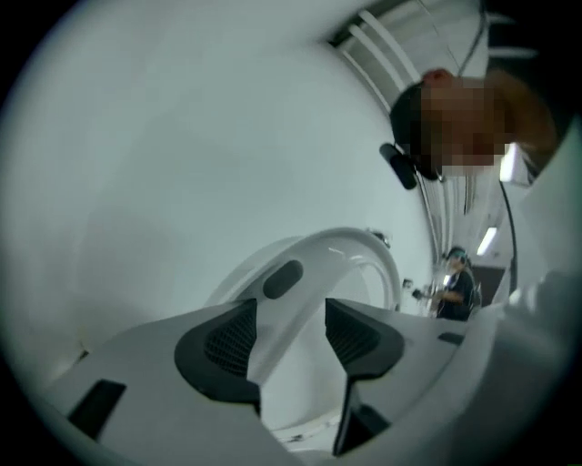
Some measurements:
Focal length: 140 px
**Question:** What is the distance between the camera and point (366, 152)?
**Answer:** Around 29.3 inches.

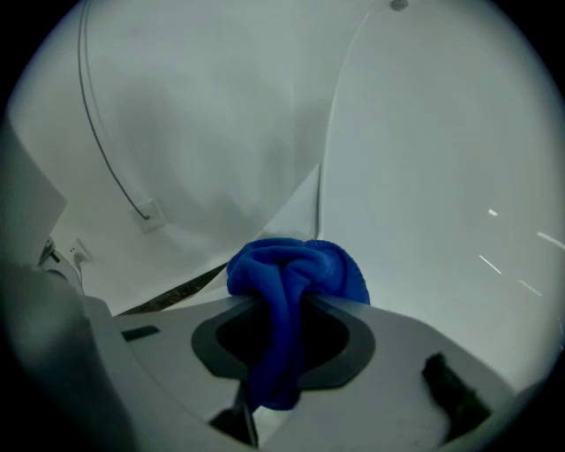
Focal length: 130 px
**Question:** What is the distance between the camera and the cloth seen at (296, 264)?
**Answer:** Around 3.9 inches.

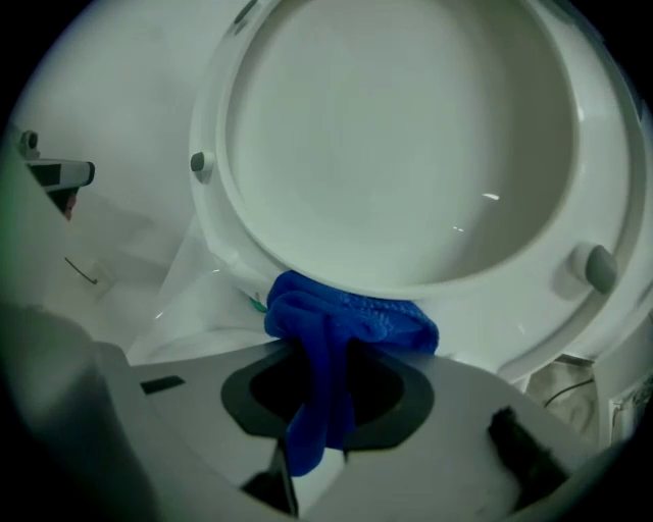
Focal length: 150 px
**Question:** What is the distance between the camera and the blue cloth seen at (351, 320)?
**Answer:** Around 3.7 inches.

